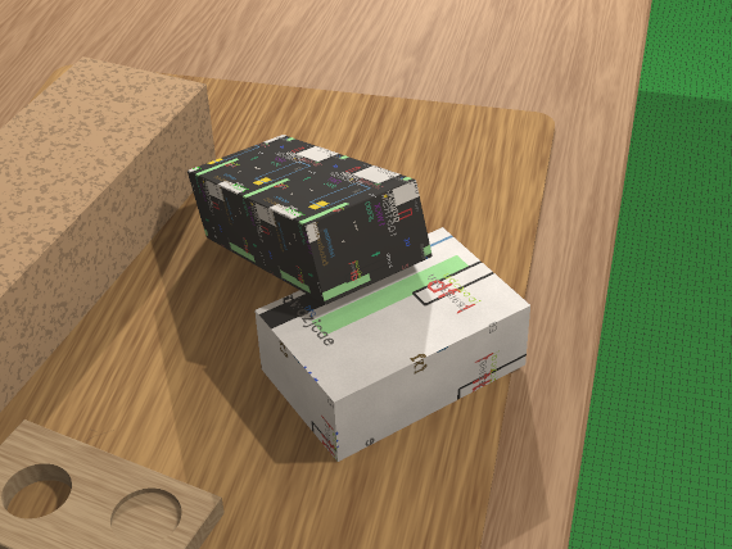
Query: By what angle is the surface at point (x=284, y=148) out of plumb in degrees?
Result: 69 deg
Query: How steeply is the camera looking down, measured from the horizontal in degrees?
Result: 41 deg
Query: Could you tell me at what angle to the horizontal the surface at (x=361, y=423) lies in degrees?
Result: 90 deg
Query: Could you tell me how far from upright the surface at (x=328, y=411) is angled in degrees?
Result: 0 deg
